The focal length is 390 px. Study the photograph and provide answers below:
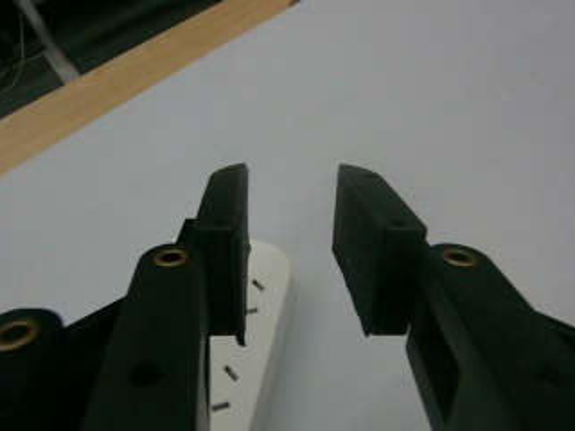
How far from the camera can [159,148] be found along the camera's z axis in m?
0.290

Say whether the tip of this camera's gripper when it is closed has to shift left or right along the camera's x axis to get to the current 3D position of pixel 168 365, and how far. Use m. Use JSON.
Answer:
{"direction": "left", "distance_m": 0.020}

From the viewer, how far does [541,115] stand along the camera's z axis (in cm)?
28.1

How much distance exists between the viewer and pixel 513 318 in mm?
63

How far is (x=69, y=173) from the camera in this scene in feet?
0.921

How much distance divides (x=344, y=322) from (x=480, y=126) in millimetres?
174

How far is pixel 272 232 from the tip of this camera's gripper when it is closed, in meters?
0.131

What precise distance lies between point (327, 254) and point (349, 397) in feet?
0.256

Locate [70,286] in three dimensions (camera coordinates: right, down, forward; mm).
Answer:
(-130, 43, 226)

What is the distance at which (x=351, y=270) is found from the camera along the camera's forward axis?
0.325 ft

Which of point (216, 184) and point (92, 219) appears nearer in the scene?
point (216, 184)

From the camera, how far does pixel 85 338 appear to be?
6.7cm

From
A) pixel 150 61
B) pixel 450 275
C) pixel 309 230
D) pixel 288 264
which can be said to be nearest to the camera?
pixel 450 275

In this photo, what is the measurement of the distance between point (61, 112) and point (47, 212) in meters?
0.117

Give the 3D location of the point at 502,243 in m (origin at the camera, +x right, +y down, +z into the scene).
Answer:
(0.122, 0.016, 0.228)

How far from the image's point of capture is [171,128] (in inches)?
11.87

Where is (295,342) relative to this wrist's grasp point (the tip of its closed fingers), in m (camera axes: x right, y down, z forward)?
(0.001, 0.064, 0.091)

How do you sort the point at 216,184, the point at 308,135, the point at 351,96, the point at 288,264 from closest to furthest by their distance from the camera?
the point at 216,184
the point at 288,264
the point at 308,135
the point at 351,96

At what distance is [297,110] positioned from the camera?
302 millimetres

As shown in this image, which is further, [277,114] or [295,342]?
[277,114]

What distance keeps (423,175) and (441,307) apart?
0.202 meters

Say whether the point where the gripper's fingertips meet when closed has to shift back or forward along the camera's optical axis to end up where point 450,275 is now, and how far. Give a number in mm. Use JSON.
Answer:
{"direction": "back", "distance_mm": 39}

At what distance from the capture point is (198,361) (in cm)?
5.3

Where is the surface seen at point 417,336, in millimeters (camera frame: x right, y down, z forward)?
(26, 25, 81)

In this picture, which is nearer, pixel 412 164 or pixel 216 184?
pixel 216 184
